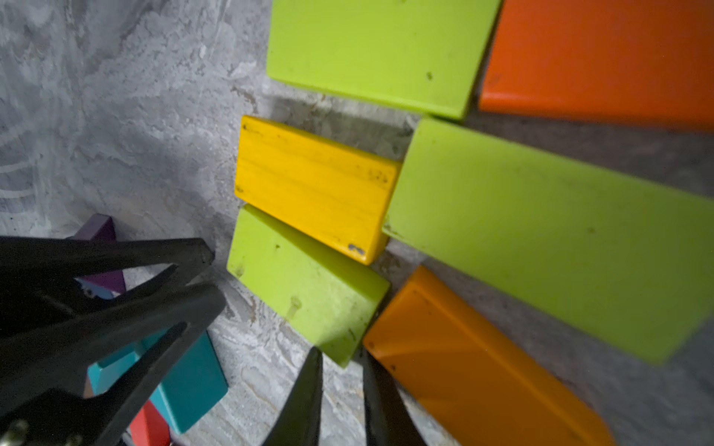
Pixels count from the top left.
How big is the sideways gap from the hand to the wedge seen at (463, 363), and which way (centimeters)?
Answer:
Right by 3.1 cm
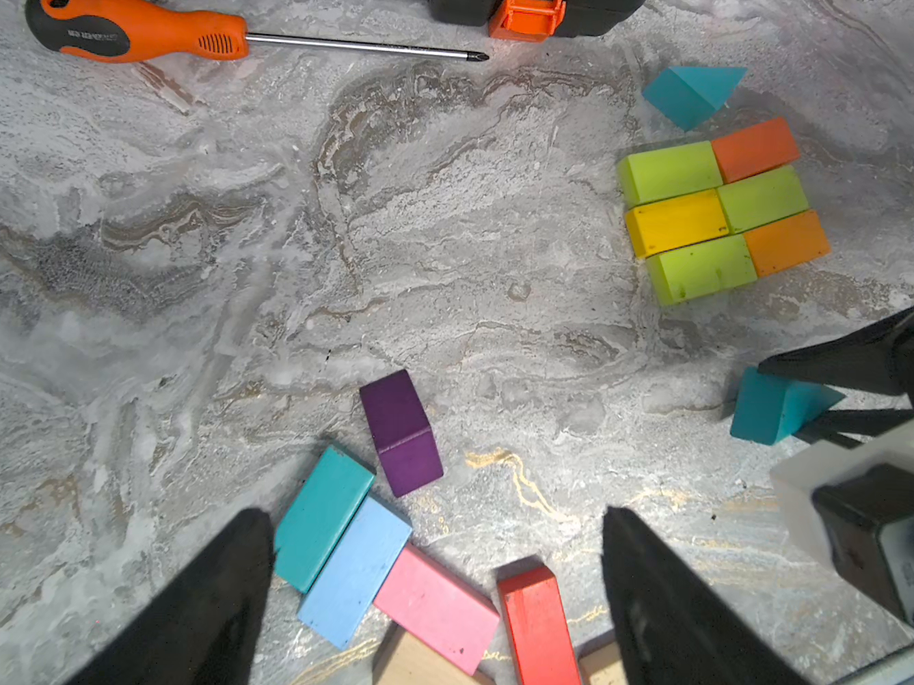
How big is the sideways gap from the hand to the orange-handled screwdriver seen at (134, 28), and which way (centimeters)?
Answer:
Left by 16.6 cm
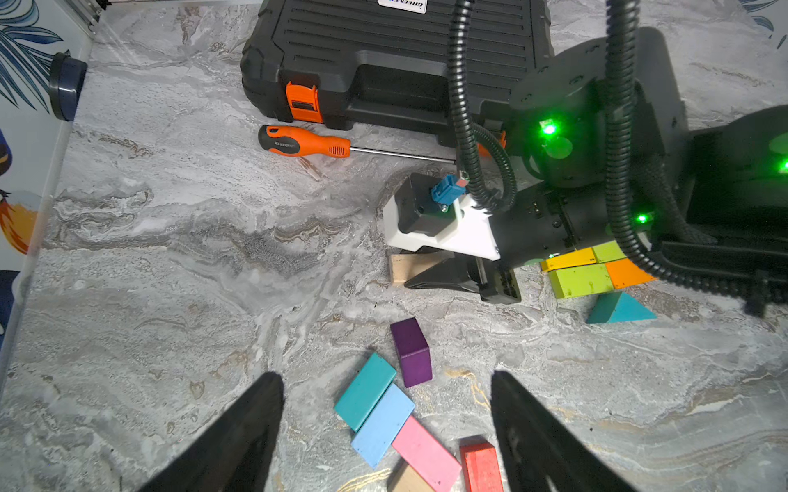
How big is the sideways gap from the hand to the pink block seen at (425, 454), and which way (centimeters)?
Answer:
Right by 3.4 cm
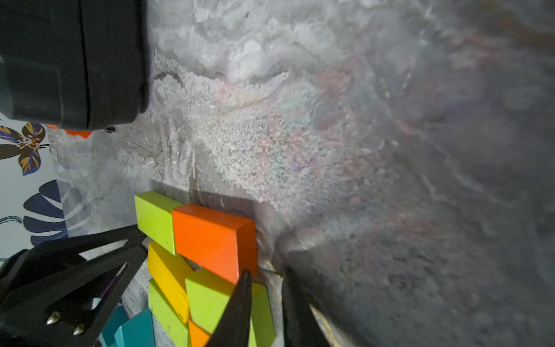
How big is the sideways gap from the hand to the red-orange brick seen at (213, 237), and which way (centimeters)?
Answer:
Left by 3.0 cm
